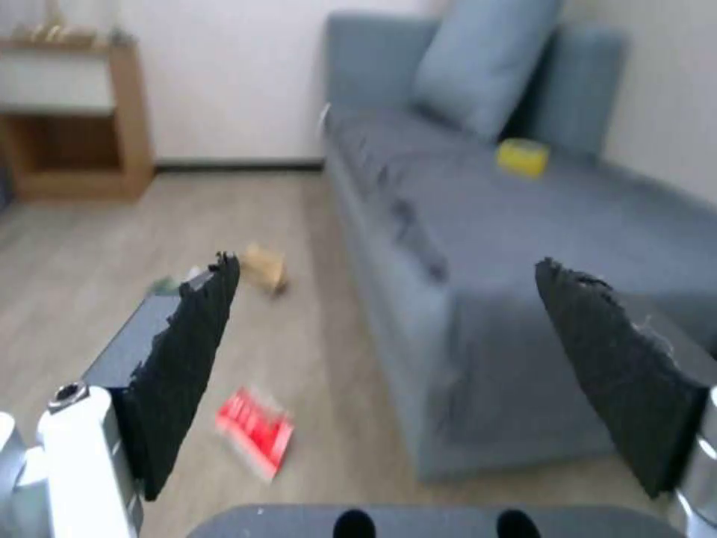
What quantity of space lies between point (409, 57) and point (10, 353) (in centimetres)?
158.5

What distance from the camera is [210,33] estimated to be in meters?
1.634

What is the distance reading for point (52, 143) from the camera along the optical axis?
154.8cm

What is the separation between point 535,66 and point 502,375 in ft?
3.069

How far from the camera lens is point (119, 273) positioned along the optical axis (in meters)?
1.094

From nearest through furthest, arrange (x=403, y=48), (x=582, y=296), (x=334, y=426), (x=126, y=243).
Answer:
(x=582, y=296) < (x=334, y=426) < (x=126, y=243) < (x=403, y=48)

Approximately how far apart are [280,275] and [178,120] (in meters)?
1.060

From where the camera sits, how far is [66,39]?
1.287 meters

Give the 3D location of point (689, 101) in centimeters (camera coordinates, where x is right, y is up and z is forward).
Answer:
(82.6, 31.7, 90.9)

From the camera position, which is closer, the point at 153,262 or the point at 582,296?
the point at 582,296

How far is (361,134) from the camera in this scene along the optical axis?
1106mm

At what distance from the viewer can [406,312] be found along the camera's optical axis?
1.895ft

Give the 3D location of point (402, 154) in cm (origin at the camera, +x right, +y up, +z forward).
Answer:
(11.4, 23.3, 97.9)

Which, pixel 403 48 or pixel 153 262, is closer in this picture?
pixel 153 262

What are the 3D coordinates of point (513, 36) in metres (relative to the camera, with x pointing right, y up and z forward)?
(0.477, 0.544, 1.124)

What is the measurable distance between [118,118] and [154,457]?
1.633 metres

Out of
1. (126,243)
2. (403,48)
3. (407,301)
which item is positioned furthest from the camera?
(403,48)

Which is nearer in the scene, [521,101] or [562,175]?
[562,175]

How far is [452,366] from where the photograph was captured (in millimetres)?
496

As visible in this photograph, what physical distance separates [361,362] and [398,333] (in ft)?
0.816

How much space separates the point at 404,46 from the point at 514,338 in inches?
55.94

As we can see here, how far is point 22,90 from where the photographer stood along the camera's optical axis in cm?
127.3

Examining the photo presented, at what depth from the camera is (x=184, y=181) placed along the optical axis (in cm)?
170.0
